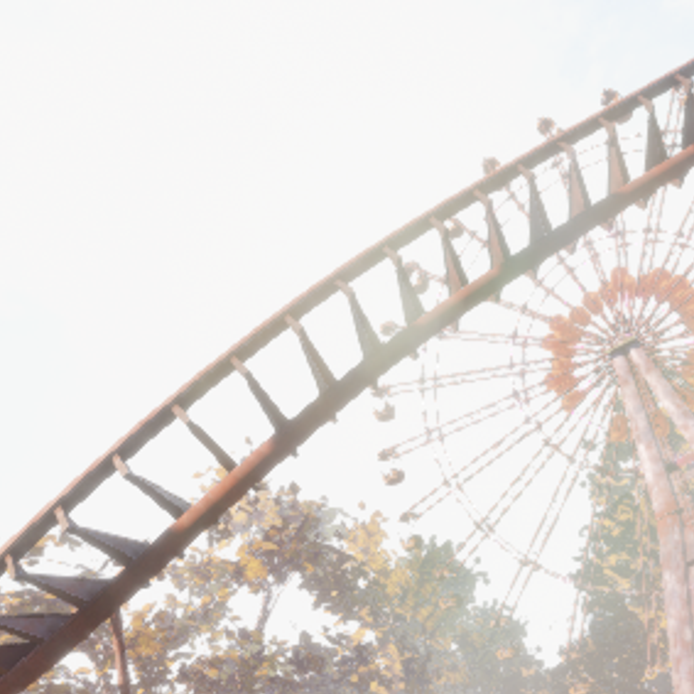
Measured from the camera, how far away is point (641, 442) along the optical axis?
159ft

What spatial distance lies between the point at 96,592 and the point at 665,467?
43.6 m

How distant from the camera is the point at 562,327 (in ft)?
185

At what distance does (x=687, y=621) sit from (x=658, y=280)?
22.9m

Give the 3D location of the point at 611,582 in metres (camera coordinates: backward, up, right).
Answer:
(-59.22, -18.54, 21.06)

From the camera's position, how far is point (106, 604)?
35.7ft

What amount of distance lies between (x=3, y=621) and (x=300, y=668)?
49697mm

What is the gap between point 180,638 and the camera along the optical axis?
180ft

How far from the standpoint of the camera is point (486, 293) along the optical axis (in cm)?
1227

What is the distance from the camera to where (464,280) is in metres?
12.3

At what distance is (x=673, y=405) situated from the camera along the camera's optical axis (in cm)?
4790

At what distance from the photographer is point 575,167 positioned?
41.6 ft

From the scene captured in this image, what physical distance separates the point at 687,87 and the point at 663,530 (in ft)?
126

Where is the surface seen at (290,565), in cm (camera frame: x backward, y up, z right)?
(-6627, -1830, -425)

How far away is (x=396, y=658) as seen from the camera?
73043mm

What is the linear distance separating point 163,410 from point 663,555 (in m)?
42.2

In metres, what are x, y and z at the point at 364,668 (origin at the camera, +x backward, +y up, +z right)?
(-55.82, -22.98, 1.57)
